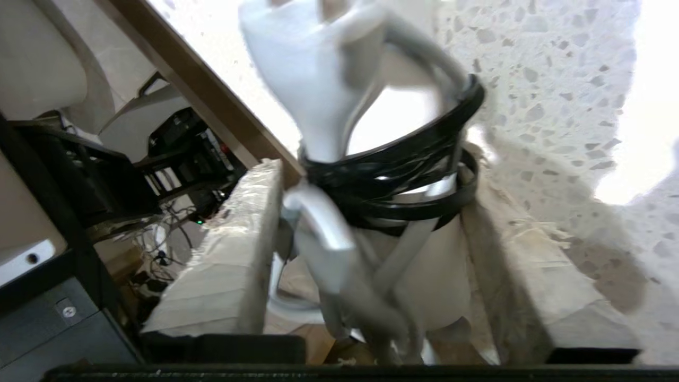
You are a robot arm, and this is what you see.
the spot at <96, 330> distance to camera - 40.2 centimeters
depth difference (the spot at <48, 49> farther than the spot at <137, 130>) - 24.5 centimeters
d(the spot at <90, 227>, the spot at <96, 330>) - 14.5 centimeters
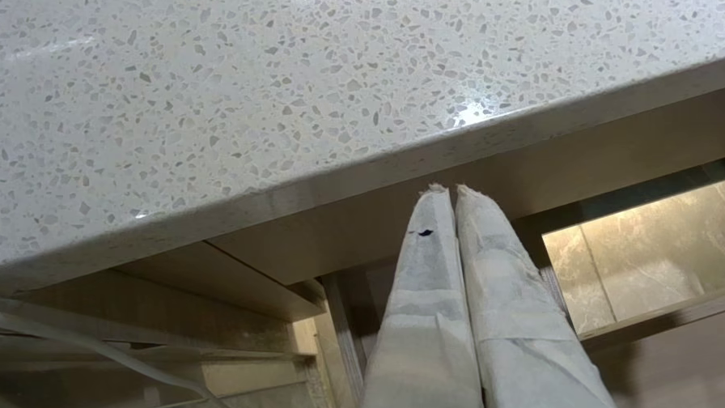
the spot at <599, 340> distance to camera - 65.8 centimeters
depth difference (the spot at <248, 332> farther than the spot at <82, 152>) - 35.8 centimeters
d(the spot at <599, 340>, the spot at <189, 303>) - 51.2 centimeters
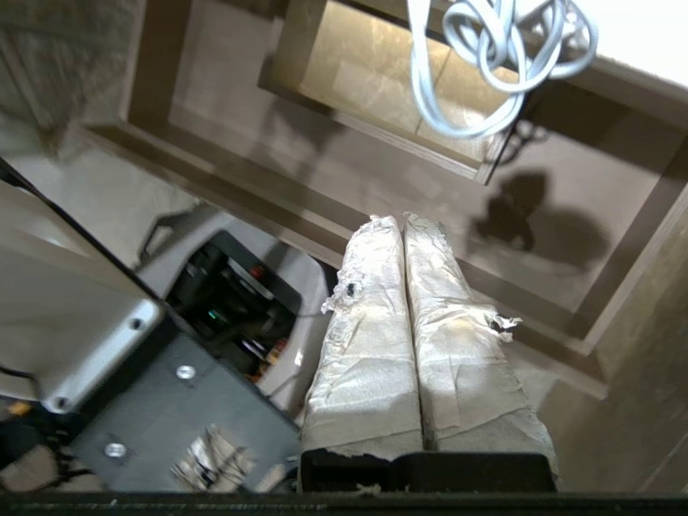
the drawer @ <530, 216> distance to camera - 79.8 centimeters
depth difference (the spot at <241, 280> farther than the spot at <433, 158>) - 19.6 centimeters
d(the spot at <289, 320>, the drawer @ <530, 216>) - 54.3 centimeters
